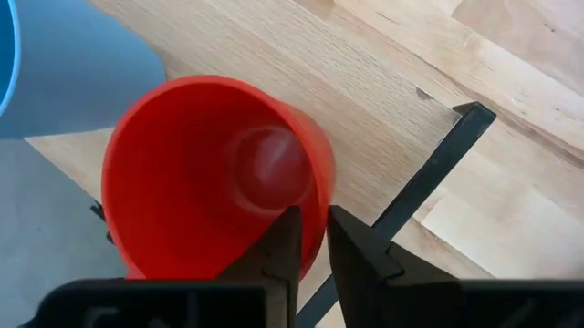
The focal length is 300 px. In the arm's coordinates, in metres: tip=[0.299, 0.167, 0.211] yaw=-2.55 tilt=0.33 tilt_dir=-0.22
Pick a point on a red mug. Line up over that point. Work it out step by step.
Red mug: pixel (183, 220)
Where the gripper would land: (335, 181)
Error right in the image ≈ -0.066 m
Error up in the image ≈ -0.011 m
Image right, in the arm's axes = (cos(yaw), sin(yaw)) = (cos(-2.55), sin(-2.55)) = (-0.830, -0.558)
Image up, in the arm's axes = (-sin(yaw), cos(yaw)) = (0.558, -0.830)
Move = error right × image right + error up × image up = -0.066 × (-0.830, -0.558) + (-0.011) × (0.558, -0.830) = (0.049, 0.046) m
Goal = tip + move = (0.299, 0.167) + (0.049, 0.046) = (0.348, 0.213) m
Length of the move = √(0.049² + 0.046²) = 0.067 m
Lined up before the move (within 0.02 m)? 0.067 ≥ 0.02, so no
